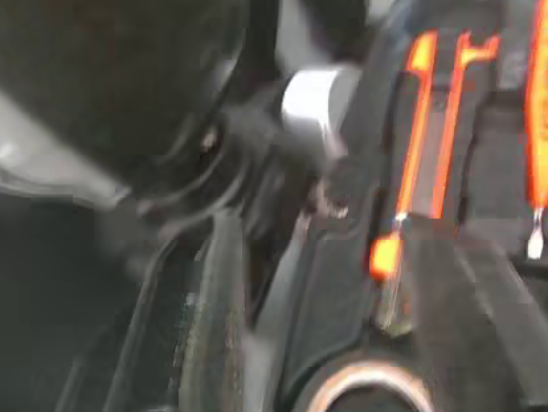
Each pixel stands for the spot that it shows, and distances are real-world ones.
The distance of point (336, 258) from point (176, 341) is about 13.0 centimeters.
The distance of point (457, 257) from point (356, 251) is about 11.4 centimeters.
The distance of point (504, 410) from point (442, 203) is about 13.1 centimeters.
From where the picture was taken, point (336, 258) is about 18.9 centimeters away.
